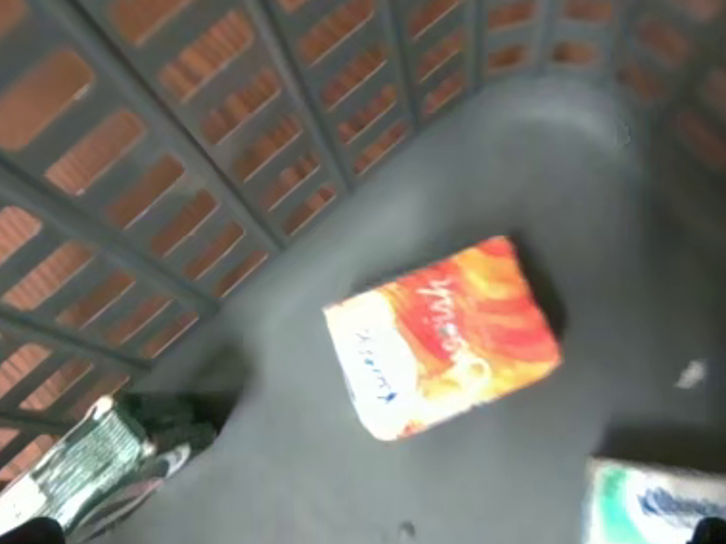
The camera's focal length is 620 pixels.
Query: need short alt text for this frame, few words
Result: Small packaged items in grey basket
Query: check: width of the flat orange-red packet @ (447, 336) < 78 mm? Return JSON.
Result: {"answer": true}
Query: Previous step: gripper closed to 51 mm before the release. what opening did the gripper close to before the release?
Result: The gripper closed to 51 mm.
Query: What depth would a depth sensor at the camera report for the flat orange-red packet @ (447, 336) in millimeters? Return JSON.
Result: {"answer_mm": 222}
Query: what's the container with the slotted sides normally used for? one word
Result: Storage
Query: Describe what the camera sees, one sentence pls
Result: An orange, red and white packet lies on the grey floor of a slotted plastic basket, with two other packaged items partly in view at the lower corners.
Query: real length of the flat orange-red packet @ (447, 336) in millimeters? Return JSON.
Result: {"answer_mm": 75}
